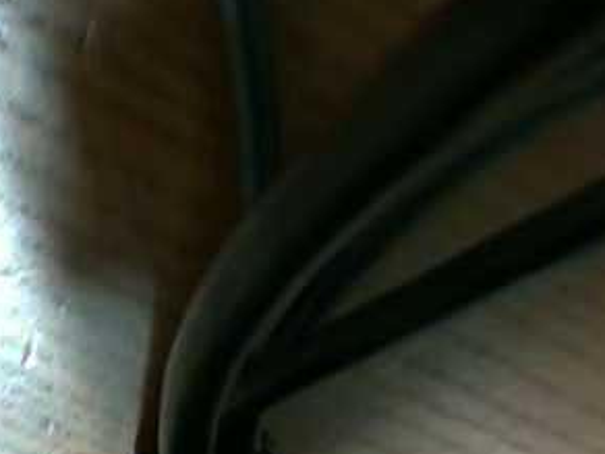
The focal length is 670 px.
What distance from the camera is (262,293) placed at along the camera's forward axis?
7.7 cm

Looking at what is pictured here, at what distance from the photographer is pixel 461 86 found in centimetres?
6.9

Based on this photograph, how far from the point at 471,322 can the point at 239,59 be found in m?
0.044

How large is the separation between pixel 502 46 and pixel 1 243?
0.180ft

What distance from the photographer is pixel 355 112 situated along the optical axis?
0.227 ft

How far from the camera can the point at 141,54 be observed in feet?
0.208

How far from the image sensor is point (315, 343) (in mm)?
84

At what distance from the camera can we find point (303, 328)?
3.26 inches

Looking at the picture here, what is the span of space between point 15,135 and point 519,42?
0.049 metres

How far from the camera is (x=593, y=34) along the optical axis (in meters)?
0.070

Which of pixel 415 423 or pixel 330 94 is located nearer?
pixel 330 94

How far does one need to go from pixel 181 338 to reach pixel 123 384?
0.011 m

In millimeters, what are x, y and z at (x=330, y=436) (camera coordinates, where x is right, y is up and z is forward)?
(4, -29, 94)

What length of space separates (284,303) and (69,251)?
0.025m

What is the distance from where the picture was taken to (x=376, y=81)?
6.8cm

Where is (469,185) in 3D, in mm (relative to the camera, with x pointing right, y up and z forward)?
(17, 4, 76)

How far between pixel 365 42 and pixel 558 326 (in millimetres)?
45

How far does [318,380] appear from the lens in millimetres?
87

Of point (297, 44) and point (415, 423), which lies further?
point (415, 423)

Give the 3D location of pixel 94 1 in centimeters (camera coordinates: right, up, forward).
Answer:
(-1.9, 2.1, 6.0)

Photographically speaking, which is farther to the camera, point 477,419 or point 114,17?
point 477,419
